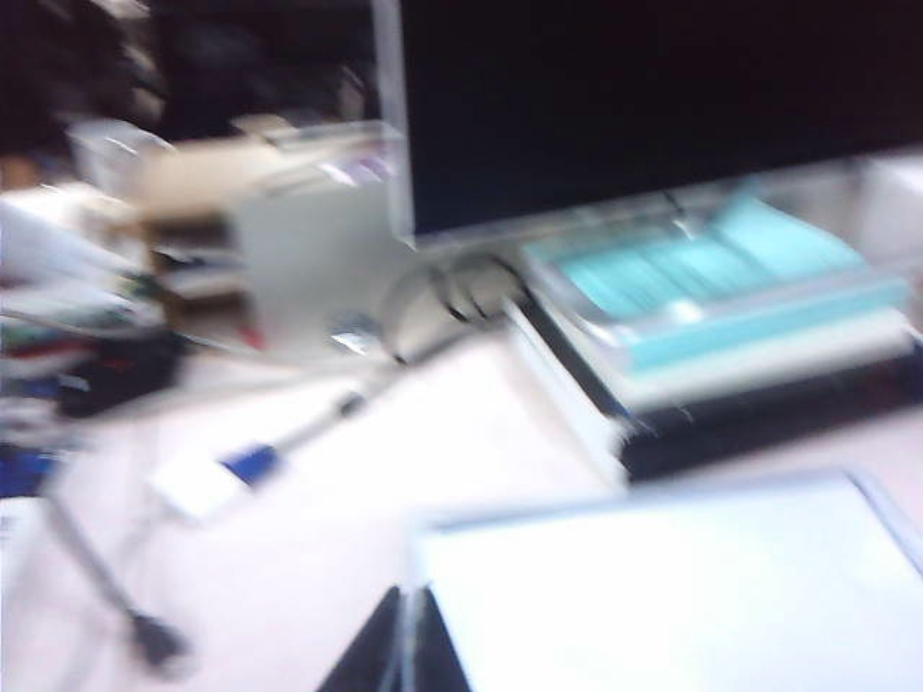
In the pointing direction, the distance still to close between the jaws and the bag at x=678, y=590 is 21.2 cm.
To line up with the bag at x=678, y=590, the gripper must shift right.
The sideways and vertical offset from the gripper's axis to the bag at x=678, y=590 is 13.0 cm right and 24.1 cm down.
